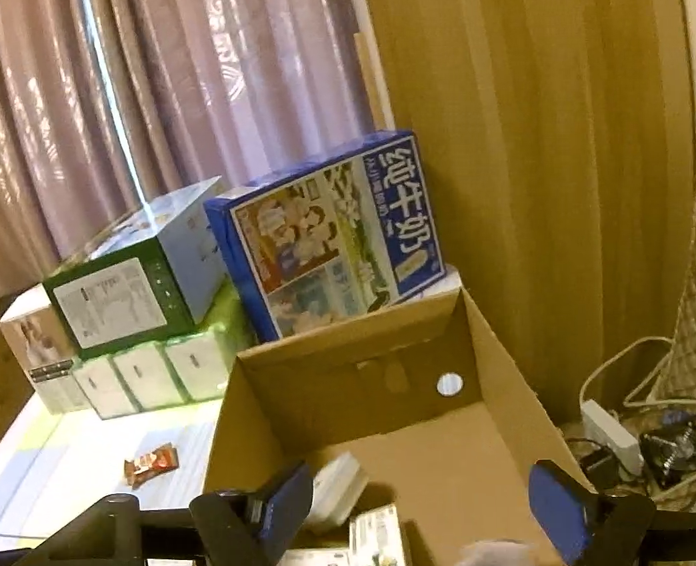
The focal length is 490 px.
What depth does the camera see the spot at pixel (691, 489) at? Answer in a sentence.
From the look of it, the spot at pixel (691, 489) is 0.586 m from the camera.
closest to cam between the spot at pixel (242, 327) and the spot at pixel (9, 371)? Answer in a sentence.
The spot at pixel (242, 327) and the spot at pixel (9, 371) differ in depth, and the closer of them is the spot at pixel (242, 327).
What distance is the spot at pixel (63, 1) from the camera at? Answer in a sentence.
Relative to the camera, the spot at pixel (63, 1) sits at a depth of 1.289 m.
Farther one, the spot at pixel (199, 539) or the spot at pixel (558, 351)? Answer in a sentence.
Of the spot at pixel (199, 539) and the spot at pixel (558, 351), the camera is farther from the spot at pixel (558, 351).
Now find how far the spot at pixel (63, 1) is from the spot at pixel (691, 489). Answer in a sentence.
In the real scene, the spot at pixel (691, 489) and the spot at pixel (63, 1) are separated by 2.097 m, point to point.
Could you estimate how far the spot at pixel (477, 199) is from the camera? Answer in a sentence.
Relative to the camera, the spot at pixel (477, 199) sits at a depth of 0.739 m.
